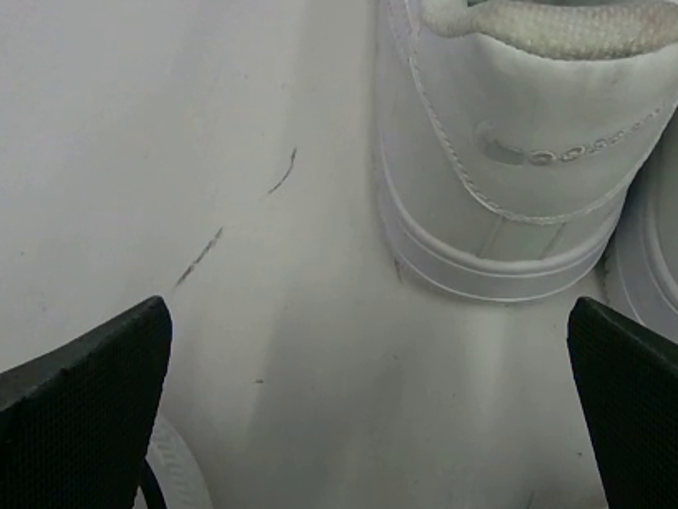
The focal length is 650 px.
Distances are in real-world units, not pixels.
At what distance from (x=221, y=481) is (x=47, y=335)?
7.3 centimetres

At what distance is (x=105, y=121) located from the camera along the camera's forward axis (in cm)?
24.2

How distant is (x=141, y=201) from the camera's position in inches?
8.94

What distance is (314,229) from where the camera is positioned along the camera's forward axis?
0.22 meters

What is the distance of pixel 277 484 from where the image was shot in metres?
0.18

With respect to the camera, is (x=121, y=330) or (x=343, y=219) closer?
(x=121, y=330)

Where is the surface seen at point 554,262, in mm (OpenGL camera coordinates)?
(56, -2, -166)

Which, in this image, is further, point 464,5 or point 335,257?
point 335,257

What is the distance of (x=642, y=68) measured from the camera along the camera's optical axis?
10.7 cm

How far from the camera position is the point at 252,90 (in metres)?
0.24

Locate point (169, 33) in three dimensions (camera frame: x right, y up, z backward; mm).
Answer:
(-66, 87, -258)

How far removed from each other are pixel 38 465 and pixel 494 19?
0.10 metres

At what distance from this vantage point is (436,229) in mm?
171

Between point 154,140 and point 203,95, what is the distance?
2.5cm

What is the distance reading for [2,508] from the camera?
0.09 meters

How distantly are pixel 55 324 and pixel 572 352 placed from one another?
15.6 cm

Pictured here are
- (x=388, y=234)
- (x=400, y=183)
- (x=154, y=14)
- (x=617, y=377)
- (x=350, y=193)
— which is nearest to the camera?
(x=617, y=377)

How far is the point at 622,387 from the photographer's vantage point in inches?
4.60

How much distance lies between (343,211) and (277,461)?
0.08m

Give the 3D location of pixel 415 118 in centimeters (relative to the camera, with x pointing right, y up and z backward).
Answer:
(1.8, 3.2, -15.1)

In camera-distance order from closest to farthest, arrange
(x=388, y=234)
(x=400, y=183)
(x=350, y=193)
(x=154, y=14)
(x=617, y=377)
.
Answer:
1. (x=617, y=377)
2. (x=400, y=183)
3. (x=388, y=234)
4. (x=350, y=193)
5. (x=154, y=14)

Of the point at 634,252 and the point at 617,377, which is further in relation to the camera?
the point at 634,252

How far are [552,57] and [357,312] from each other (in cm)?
11.4
